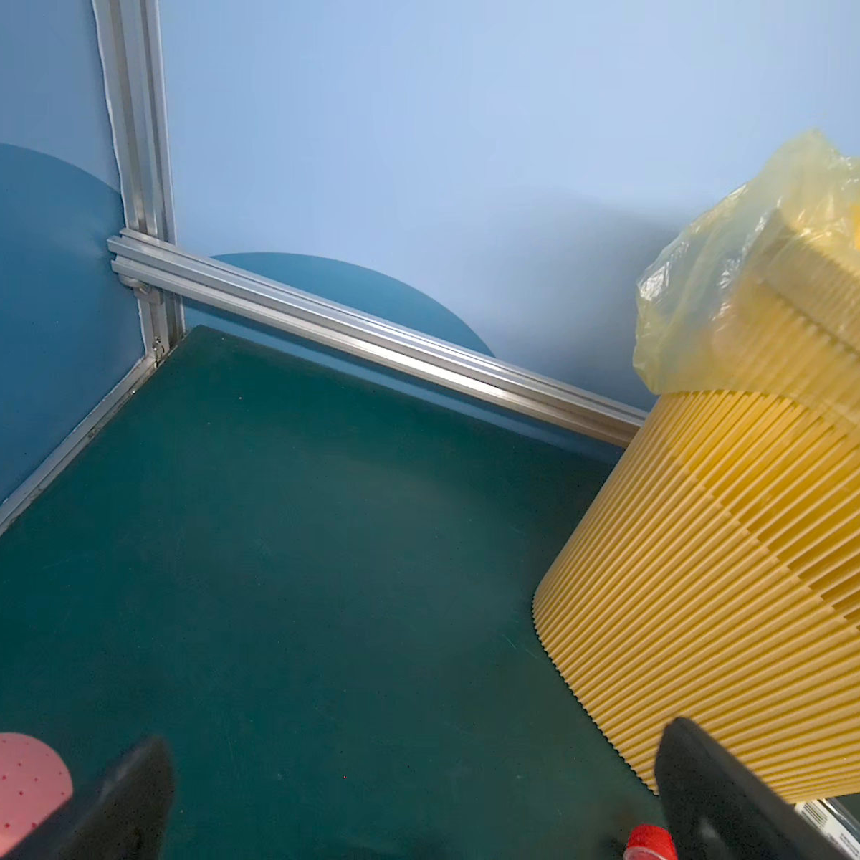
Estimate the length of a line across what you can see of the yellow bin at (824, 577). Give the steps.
Real size ≈ 27.5 cm
Edges: (818, 229), (818, 797)
Apparent size = 797 − 229 = 568 px
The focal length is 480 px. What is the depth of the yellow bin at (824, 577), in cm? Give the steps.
Distance from the camera = focal length × real size ÷ apparent size = 480 × 27.5 ÷ 568 = 23.2 cm
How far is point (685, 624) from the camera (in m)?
0.275
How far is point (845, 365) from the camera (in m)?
0.182
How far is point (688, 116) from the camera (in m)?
0.346
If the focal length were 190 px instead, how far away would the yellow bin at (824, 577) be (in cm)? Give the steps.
Distance from the camera = focal length × real size ÷ apparent size = 190 × 27.5 ÷ 568 = 9.2 cm
